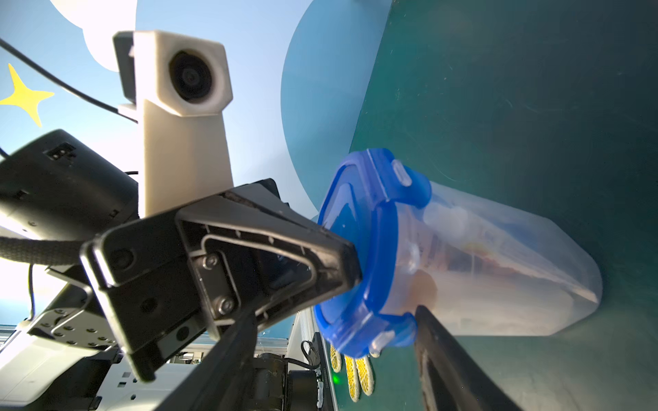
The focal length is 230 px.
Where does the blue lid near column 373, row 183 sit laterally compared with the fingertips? right: 0.019 metres
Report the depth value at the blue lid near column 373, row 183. 0.103 metres
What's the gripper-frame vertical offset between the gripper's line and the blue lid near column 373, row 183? up: 0.045 metres
